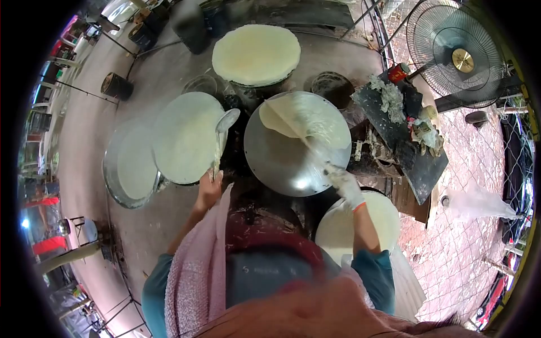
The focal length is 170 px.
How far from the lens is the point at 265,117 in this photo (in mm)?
571

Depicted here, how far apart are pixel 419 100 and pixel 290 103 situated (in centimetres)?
59.6

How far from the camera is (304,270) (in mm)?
253

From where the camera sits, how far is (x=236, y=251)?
0.268m

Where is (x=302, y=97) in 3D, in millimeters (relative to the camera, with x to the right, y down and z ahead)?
(70, -306, 587)

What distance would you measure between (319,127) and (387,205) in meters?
0.413

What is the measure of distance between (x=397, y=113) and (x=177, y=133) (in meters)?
0.908

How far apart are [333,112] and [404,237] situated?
170.9 cm

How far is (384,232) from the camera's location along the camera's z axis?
2.124ft

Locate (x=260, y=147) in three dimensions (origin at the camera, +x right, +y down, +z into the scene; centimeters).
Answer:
(-8.3, -11.3, 60.0)

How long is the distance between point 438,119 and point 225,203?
148.4cm

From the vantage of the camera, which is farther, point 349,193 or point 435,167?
point 435,167

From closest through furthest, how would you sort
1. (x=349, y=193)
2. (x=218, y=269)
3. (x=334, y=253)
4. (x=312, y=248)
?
(x=218, y=269), (x=312, y=248), (x=349, y=193), (x=334, y=253)

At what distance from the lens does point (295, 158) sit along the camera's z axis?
60.0 centimetres

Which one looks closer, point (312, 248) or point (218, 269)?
point (218, 269)

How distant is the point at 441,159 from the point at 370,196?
0.535 metres

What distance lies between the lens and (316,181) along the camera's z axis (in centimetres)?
60.9

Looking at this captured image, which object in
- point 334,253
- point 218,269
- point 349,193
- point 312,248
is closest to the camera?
point 218,269

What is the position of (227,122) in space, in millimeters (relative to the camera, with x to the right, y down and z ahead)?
(-173, -179, 501)

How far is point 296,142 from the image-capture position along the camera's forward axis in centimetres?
58.9

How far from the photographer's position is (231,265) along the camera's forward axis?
0.773 ft

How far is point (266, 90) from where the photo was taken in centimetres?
71.3
